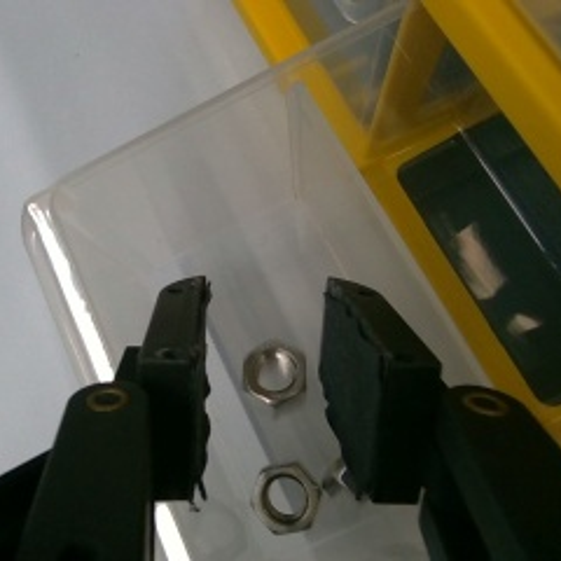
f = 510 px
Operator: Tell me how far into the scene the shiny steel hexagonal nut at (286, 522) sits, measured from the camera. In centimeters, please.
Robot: 17.8
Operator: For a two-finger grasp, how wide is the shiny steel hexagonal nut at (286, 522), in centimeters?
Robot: 2.3
